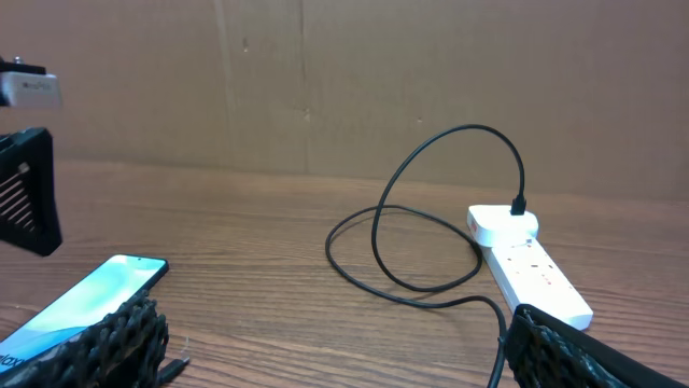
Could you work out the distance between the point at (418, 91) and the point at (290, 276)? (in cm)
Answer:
35.7
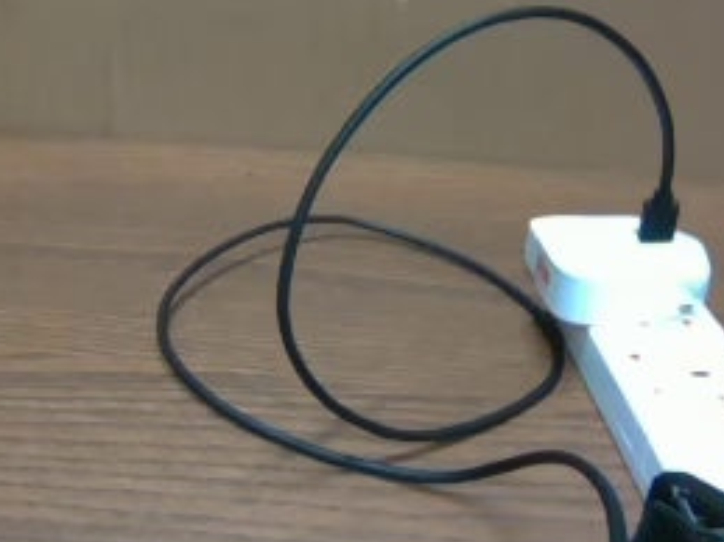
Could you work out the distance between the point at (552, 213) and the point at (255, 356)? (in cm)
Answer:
23.7
